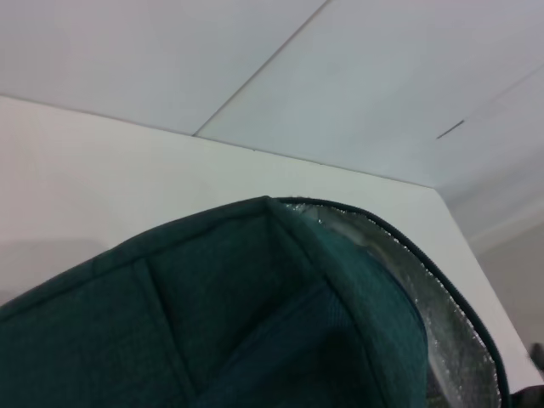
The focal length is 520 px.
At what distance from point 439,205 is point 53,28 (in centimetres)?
73.1

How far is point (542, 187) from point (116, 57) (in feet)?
3.415

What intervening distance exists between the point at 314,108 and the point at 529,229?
1.162 meters

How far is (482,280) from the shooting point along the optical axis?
0.871 meters

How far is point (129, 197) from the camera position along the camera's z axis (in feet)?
1.432

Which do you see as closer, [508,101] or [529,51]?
[529,51]

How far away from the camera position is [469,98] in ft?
2.126

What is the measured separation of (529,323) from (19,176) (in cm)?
143.7

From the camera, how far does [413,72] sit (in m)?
0.549

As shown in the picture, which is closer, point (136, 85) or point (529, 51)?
point (136, 85)

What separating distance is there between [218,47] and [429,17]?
0.646 feet

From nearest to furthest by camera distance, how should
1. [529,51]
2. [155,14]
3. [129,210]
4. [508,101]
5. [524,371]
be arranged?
[155,14]
[129,210]
[529,51]
[508,101]
[524,371]

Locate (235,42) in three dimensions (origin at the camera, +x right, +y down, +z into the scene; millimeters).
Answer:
(-25, -132, 418)

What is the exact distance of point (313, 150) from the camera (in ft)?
2.093

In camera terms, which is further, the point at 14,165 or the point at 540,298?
the point at 540,298

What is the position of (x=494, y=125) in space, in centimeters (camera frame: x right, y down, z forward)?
(32.9, -11.7, 75.5)

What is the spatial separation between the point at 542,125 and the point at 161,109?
62.9 centimetres

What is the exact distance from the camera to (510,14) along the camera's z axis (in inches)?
19.89

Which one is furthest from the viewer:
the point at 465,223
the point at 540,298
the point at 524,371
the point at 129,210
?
the point at 540,298

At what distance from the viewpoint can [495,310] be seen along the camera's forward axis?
0.845 meters

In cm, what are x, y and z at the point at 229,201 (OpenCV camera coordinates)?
(-3.7, -0.5, 52.1)

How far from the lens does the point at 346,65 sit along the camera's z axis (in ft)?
1.630

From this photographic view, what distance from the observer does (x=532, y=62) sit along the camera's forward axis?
61.5cm
